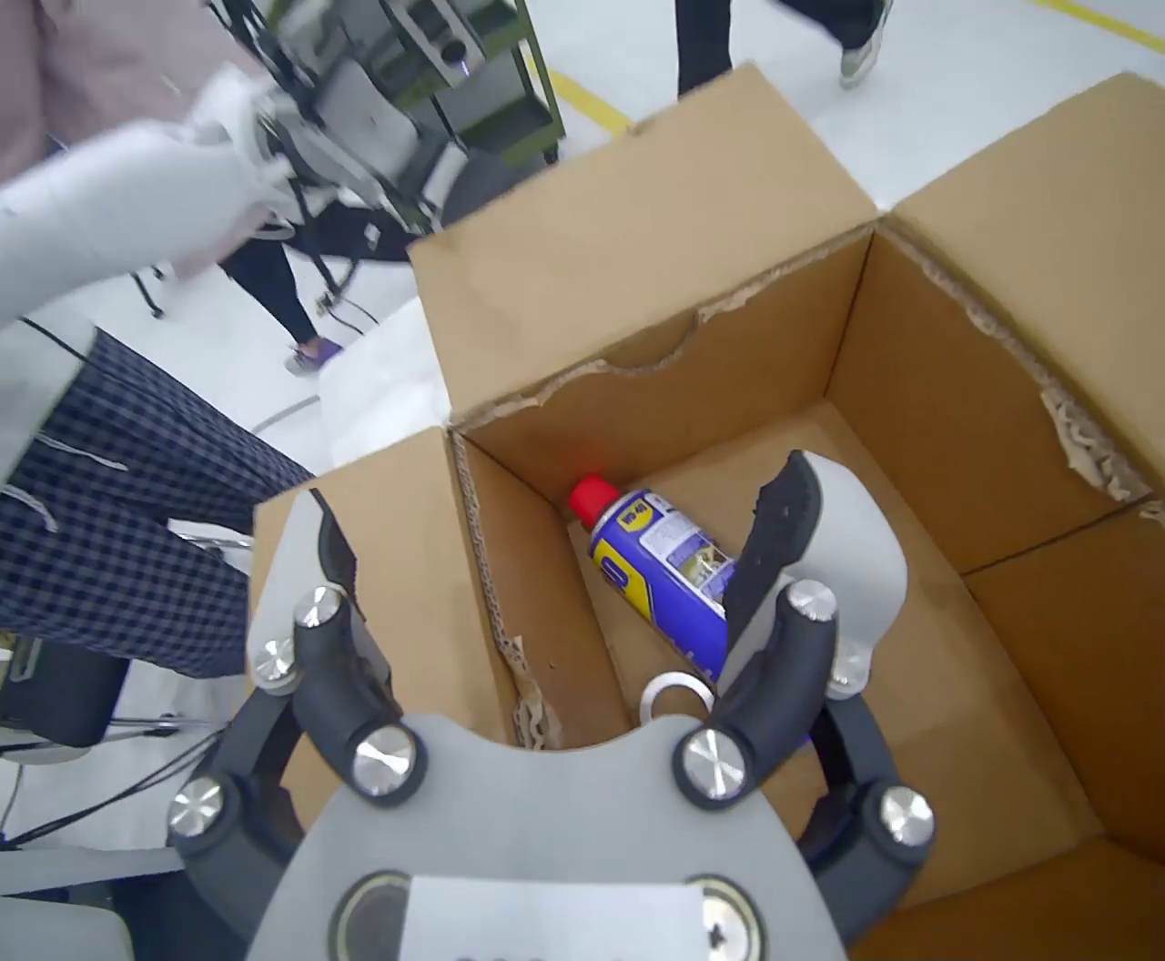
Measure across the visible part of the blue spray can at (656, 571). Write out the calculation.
Physical span ≈ 6.3 cm
Endpoints: (627, 602), (699, 527)
Span in pixels = √((699 − 627)² + (602 − 527)²) = 104 px
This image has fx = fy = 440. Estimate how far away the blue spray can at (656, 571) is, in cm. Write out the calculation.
Distance = focal length × physical span / span in pixels = 440 × 6.3 / 104 = 26.7 cm
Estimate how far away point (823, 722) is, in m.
0.076
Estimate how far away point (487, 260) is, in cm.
24.9
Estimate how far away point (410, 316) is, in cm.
55.2
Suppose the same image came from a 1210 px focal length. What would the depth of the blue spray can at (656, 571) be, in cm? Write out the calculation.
Distance = focal length × physical span / span in pixels = 1210 × 6.3 / 104 = 73.3 cm
